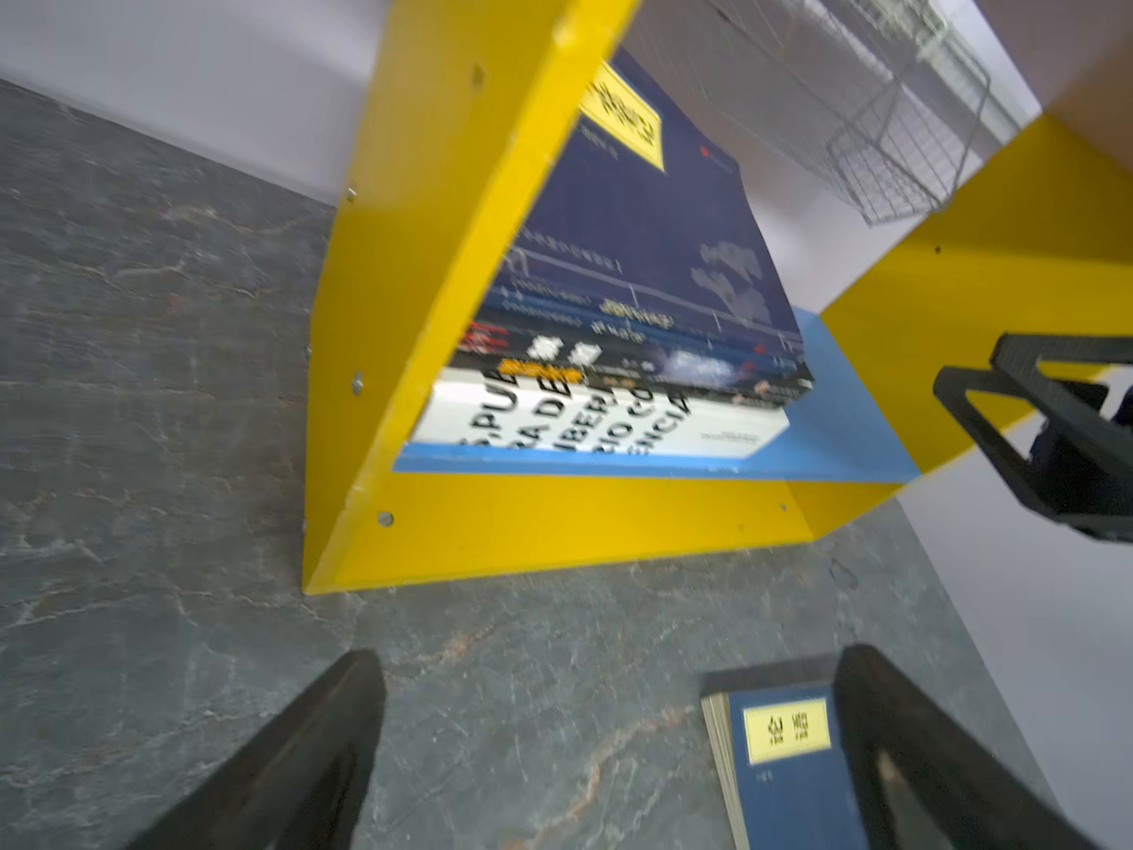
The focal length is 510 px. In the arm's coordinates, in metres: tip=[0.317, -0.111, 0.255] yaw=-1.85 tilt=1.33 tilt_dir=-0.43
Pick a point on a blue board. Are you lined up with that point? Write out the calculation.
Blue board: pixel (840, 442)
Spot straight below the gripper: below the picture
Gap right in the picture ≈ 0.299 m
Gap up in the picture ≈ 0.257 m
Picture right, in the arm's axes = (cos(yaw), sin(yaw)) = (cos(-1.85), sin(-1.85)) = (-0.276, -0.961)
Picture up, in the arm's axes = (-sin(yaw), cos(yaw)) = (0.961, -0.276)
Move = gap right × picture right + gap up × picture up = 0.299 × (-0.276, -0.961) + 0.257 × (0.961, -0.276) = (0.164, -0.358) m
Target = tip + move = (0.317, -0.111) + (0.164, -0.358) = (0.481, -0.469) m
Distance to move = √(0.164² + (-0.358)²) = 0.394 m
Lined up (within 0.02 m)? 0.394 ≥ 0.02, so no
